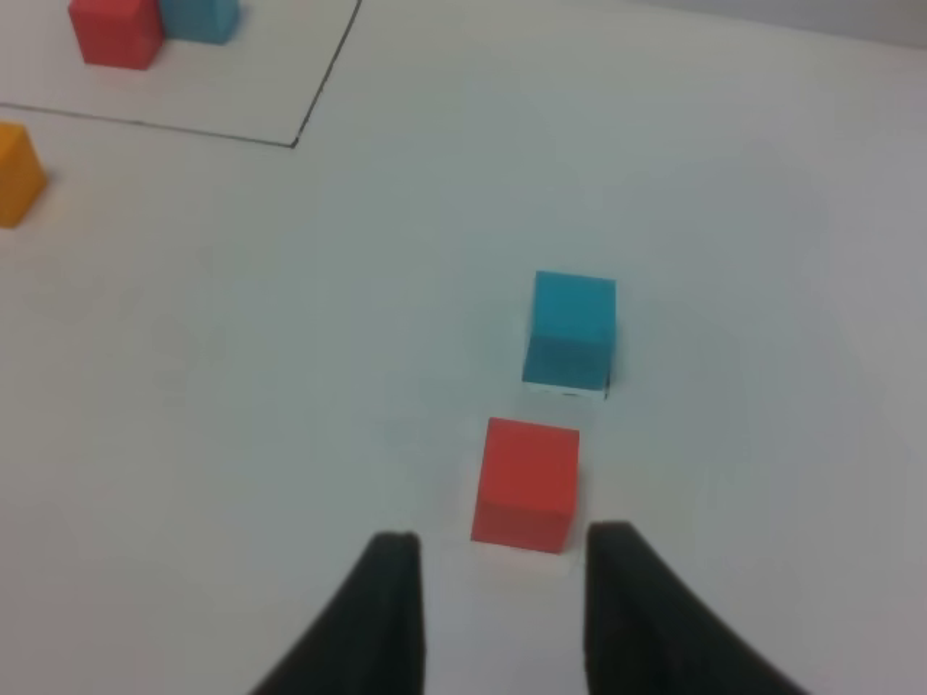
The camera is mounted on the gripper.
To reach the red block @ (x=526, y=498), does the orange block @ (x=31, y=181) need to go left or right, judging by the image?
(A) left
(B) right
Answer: (B) right
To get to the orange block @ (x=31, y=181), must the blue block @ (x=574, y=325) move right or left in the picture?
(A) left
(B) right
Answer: (A) left
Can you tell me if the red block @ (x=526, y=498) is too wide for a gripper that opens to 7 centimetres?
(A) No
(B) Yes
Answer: (A) No
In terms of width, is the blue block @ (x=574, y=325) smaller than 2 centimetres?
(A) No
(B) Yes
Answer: (A) No
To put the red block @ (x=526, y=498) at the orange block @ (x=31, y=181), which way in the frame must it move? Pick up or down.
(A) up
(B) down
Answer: (A) up
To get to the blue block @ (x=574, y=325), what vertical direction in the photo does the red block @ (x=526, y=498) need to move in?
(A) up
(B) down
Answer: (A) up
